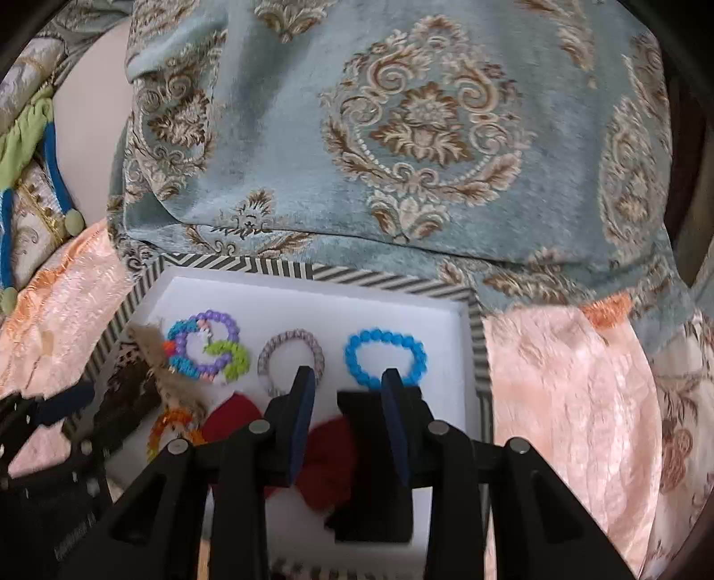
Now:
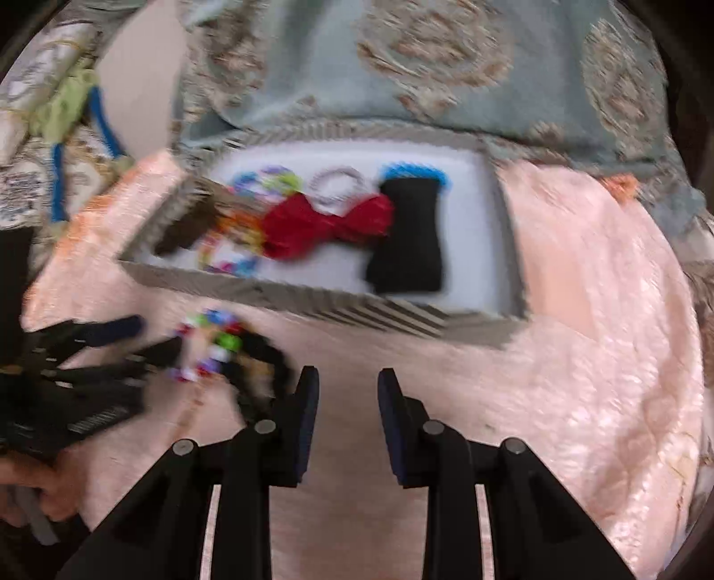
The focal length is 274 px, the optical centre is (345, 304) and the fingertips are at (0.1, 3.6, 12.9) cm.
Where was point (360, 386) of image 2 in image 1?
out of view
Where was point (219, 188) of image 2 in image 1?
[155, 344]
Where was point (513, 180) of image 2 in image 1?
[500, 338]
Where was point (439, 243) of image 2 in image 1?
[412, 502]
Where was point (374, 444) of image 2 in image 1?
out of view
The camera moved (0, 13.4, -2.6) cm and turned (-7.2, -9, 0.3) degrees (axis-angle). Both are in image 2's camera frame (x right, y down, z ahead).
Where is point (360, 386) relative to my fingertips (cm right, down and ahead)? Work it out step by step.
Same point in image 1: out of view, so can't triangulate
Estimated depth ≈ 13.5 cm
Right of the camera ≈ 0.8 cm
Down from the camera ≈ 4.2 cm
From the fingertips = (right, down, depth) - fingertips = (0.8, 4.2, 13.5) - (0.1, 3.6, 12.9) = (0.7, 0.6, 0.6) cm
Would closing now pinch that exact spot? yes
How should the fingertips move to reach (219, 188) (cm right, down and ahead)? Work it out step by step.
Same point in image 1: (155, 344)
Lens distortion: too large to triangulate
Estimated depth ≈ 23.1 cm
Right of the camera ≈ -12.3 cm
Down from the camera ≈ -11.5 cm
From the fingertips = (right, down, depth) - fingertips = (-12.3, -11.5, 23.1) - (0.1, 3.6, 12.9) = (-12.4, -15.1, 10.2) cm
Would closing now pinch that exact spot? no
